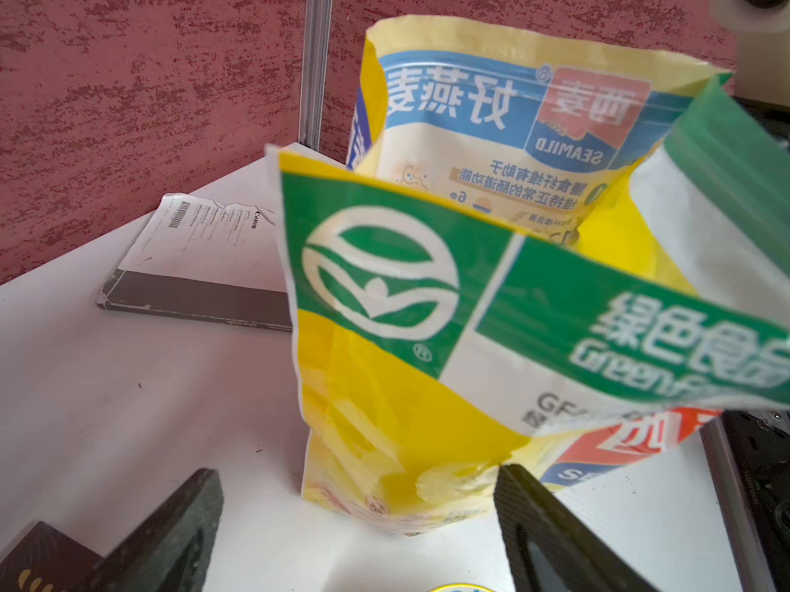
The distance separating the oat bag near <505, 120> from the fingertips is 159 millimeters.
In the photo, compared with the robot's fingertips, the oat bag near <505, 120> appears higher.
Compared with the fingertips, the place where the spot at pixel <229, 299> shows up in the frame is higher.
